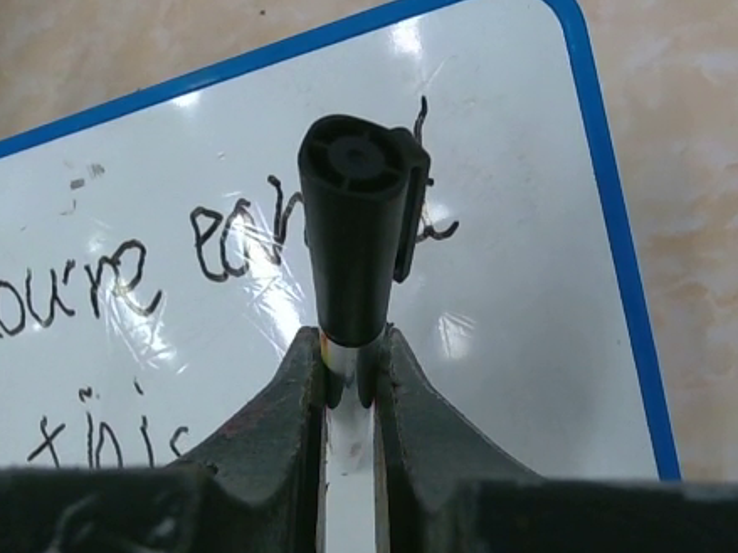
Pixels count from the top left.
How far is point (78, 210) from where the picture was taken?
227 millimeters.
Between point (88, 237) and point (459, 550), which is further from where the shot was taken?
Point (88, 237).
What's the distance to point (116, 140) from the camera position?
214 millimeters.
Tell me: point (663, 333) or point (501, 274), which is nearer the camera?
Point (501, 274).
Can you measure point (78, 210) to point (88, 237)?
10 millimeters.
